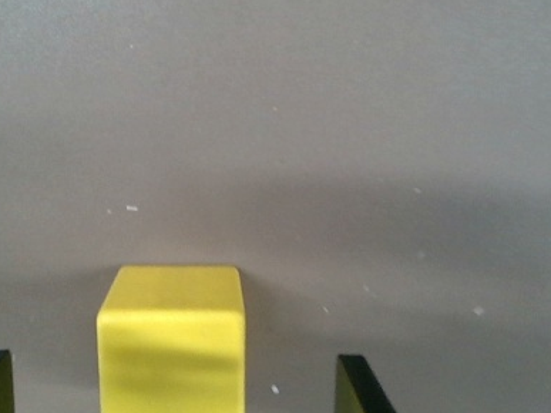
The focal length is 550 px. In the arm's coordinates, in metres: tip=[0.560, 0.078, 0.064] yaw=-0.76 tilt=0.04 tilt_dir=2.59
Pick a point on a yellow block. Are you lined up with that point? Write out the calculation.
Yellow block: at (171, 370)
Where the gripper would land: (185, 335)
Offset right in the image: about -0.005 m
Offset up in the image: about -0.013 m
Image right, in the arm's axes = (cos(yaw), sin(yaw)) = (cos(-0.76), sin(-0.76)) = (0.725, -0.689)
Image up, in the arm's axes = (-sin(yaw), cos(yaw)) = (0.689, 0.725)
Move = offset right * image right + offset up * image up = -0.005 * (0.725, -0.689) + (-0.013) * (0.689, 0.725) = (-0.013, -0.006) m
Target = tip + move = (0.560, 0.078) + (-0.013, -0.006) = (0.547, 0.072) m
Length of the move = sqrt((-0.013)^2 + (-0.006)^2) = 0.014 m
Lined up (within 0.02 m)? 0.014 < 0.02, so yes
